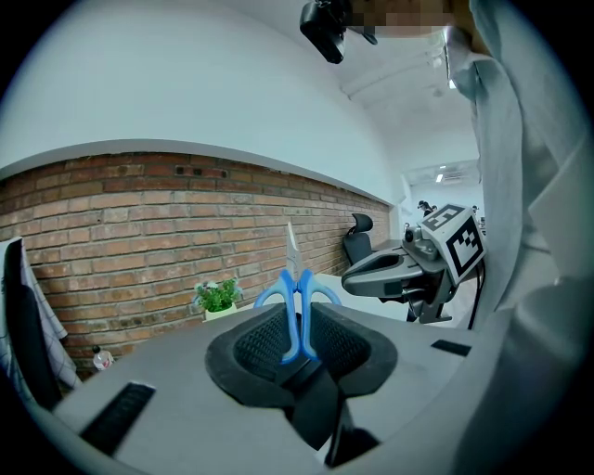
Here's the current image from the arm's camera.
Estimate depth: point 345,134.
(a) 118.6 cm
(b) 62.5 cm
a
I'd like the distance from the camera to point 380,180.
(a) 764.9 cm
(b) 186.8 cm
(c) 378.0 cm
b
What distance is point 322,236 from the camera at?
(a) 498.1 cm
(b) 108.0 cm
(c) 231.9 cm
b
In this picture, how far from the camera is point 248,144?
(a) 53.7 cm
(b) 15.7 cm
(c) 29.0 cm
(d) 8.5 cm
a
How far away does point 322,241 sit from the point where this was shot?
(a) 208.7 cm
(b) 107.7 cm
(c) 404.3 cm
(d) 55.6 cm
b
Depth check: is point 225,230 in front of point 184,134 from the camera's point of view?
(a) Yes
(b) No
b
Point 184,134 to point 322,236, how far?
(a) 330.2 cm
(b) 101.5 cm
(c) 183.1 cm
b
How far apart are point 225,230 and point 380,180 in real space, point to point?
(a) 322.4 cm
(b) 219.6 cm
b
